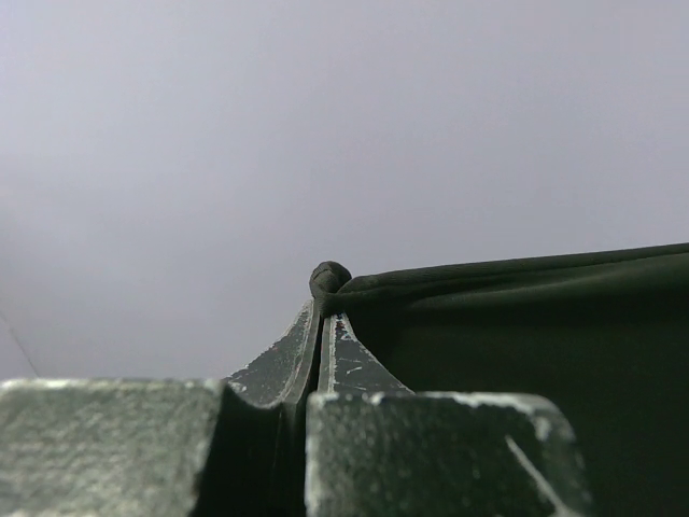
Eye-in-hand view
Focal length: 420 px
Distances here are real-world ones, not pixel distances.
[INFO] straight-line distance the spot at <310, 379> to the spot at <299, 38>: 49.6 centimeters.
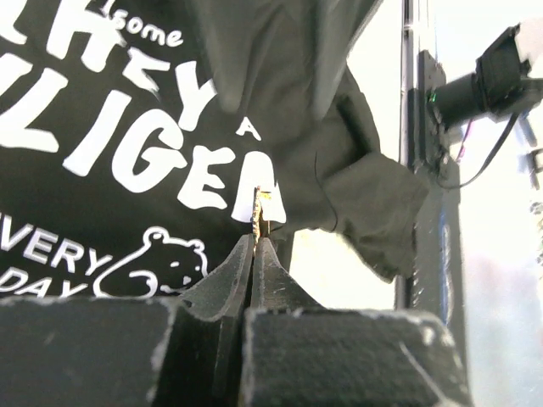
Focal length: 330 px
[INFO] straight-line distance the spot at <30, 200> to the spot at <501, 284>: 63.6 centimeters.
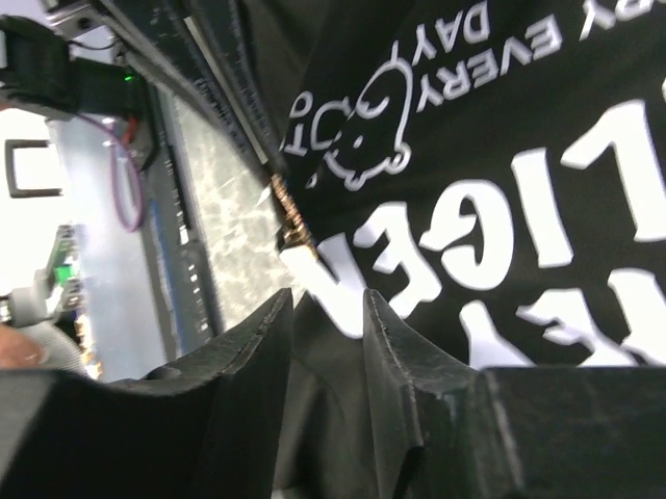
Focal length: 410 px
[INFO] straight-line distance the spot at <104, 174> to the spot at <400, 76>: 60.6 centimeters.
